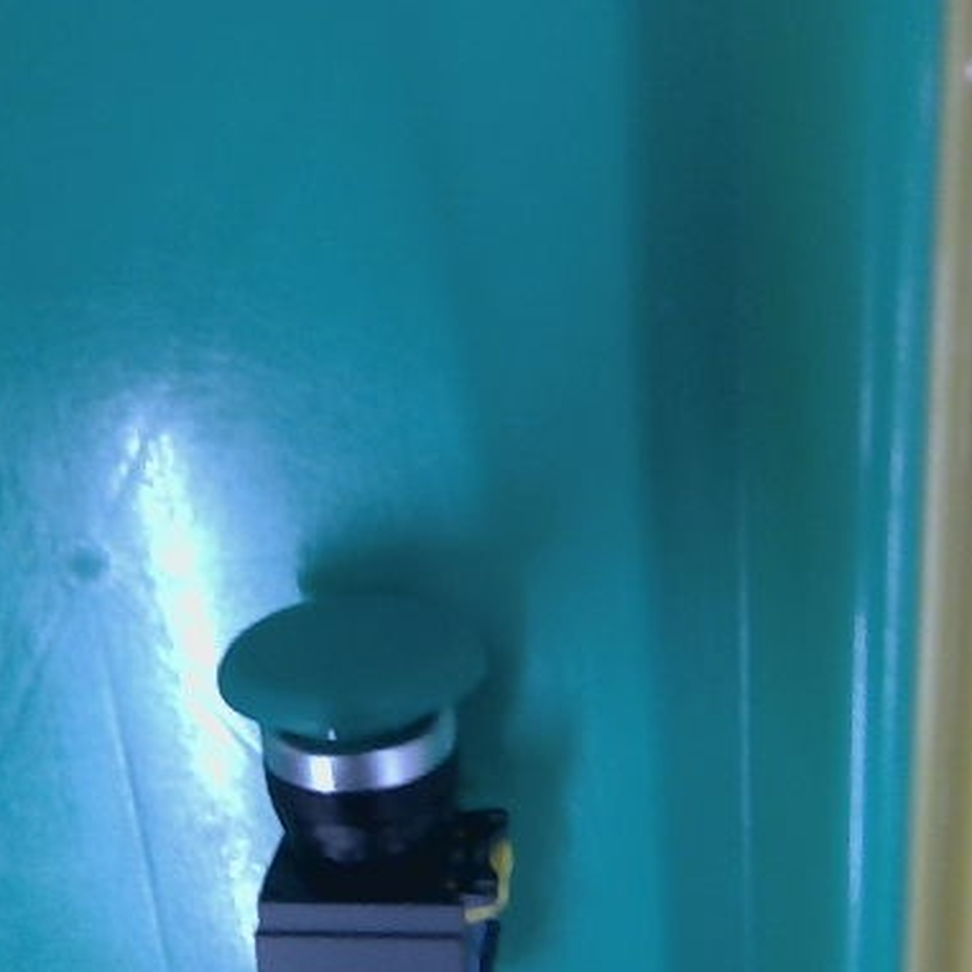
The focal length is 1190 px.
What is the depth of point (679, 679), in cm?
19.0
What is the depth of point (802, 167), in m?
0.152
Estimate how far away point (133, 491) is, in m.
0.189
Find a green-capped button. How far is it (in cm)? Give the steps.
Location: (348, 669)
Opposite edges: (220, 670), (483, 670)
Size in pixels = 483 - 220 = 263 px
True size ≈ 4.0 cm
Depth = focal length * true size / size in pixels = 1190 * 4.0 / 263 = 18.1 cm
